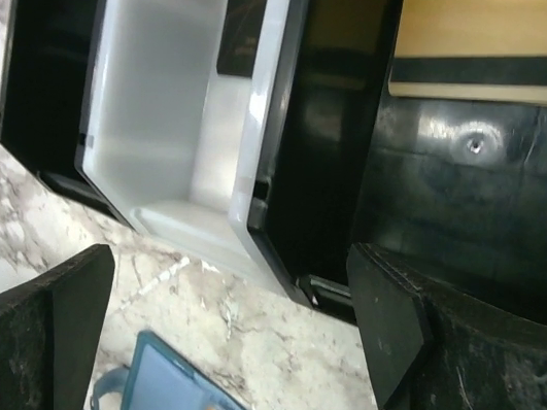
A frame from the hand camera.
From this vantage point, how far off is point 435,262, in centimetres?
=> 21.2 centimetres
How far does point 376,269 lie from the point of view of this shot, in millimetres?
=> 122 millimetres
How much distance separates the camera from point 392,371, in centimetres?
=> 11.0 centimetres
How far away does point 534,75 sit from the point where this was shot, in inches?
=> 7.2 inches
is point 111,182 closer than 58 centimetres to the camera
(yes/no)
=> Yes
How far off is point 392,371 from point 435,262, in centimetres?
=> 11.3 centimetres
